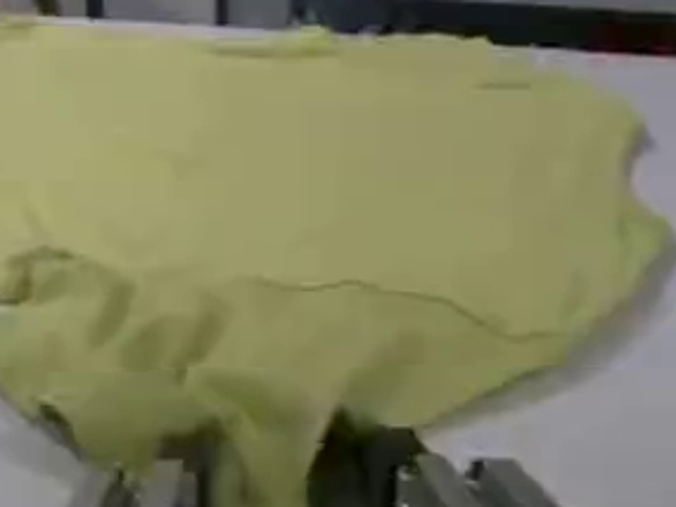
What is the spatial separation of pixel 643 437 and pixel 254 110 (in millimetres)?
283

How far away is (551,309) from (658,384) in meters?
0.04

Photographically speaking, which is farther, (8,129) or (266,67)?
(266,67)

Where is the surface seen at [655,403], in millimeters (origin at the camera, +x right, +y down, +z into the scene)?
(93, 45, 238)

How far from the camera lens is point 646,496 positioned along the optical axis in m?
0.21

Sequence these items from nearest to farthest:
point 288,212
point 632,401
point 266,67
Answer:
1. point 632,401
2. point 288,212
3. point 266,67

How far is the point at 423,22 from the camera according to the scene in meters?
1.41

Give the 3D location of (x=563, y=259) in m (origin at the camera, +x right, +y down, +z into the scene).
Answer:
(0.085, 0.003, 0.308)

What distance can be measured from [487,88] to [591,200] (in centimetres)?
14.8

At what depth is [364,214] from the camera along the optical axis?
0.34 m

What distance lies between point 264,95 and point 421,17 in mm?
1034

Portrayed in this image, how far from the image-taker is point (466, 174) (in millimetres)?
375

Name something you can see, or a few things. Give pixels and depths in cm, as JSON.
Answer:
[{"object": "cloth", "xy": [219, 169], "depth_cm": 37.0}]

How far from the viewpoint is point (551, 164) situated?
0.38 metres

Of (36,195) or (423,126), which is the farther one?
(423,126)

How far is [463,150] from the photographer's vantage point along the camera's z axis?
1.306ft

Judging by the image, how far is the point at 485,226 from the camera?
33.0 cm

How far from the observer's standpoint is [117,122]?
41.6 centimetres
